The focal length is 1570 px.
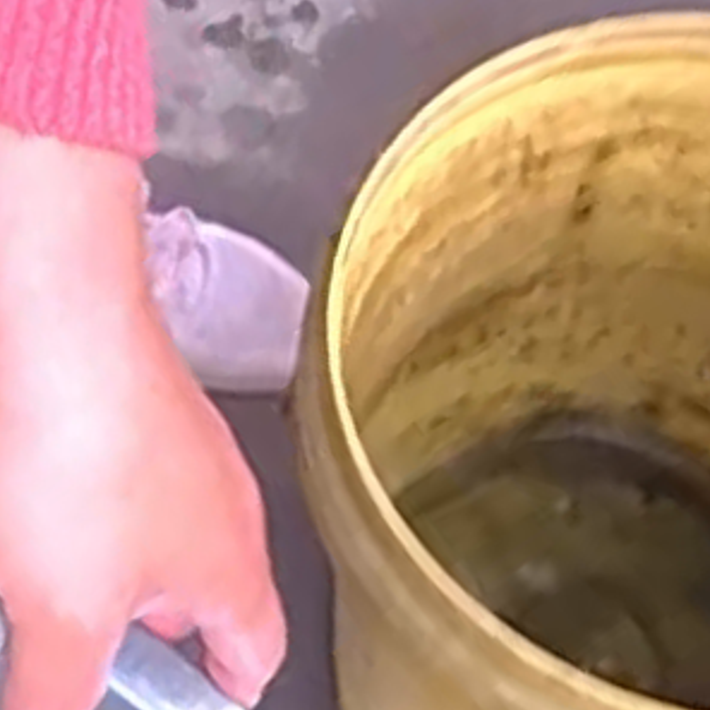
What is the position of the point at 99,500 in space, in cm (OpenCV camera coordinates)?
(-5.4, 3.1, 33.1)

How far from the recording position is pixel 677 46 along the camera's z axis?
660 mm

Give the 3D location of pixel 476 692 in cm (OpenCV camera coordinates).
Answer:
(4.2, 11.7, 54.1)

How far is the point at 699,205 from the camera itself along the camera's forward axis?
73.8cm

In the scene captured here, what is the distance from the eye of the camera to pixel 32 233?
1.046ft

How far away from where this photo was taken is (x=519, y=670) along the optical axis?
1.677 ft

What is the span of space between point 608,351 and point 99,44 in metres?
0.56

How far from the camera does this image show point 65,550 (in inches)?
13.02

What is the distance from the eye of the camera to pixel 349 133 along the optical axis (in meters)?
1.10

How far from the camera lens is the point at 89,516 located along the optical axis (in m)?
0.33

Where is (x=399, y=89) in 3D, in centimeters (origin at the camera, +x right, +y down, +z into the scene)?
(3.1, -18.3, 110.2)

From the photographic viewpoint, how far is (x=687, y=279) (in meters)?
0.79

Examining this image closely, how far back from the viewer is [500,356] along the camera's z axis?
0.84 metres
